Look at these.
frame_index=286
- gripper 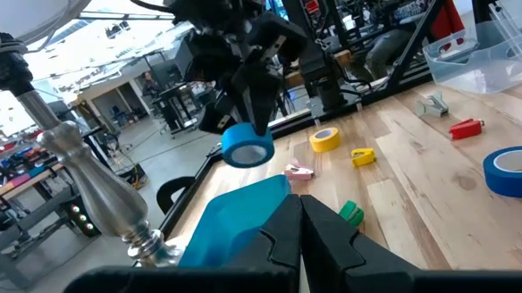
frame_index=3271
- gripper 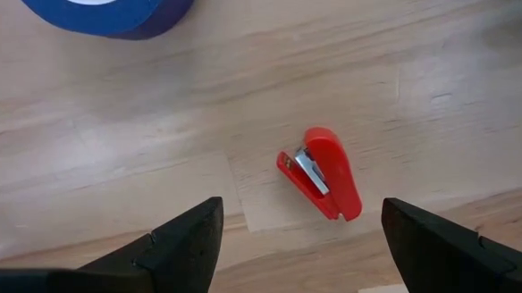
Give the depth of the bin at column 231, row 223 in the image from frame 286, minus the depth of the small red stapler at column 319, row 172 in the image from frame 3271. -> 34.6 centimetres
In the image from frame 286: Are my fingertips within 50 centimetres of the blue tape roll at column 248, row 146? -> yes
